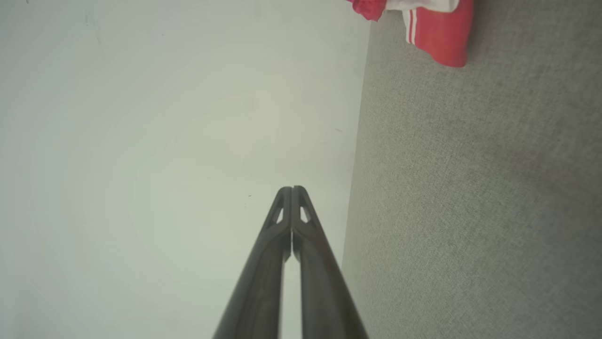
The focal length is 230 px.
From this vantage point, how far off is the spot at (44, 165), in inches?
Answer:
20.8
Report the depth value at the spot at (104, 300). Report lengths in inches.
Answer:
27.3
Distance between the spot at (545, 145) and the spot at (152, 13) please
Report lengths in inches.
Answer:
25.2
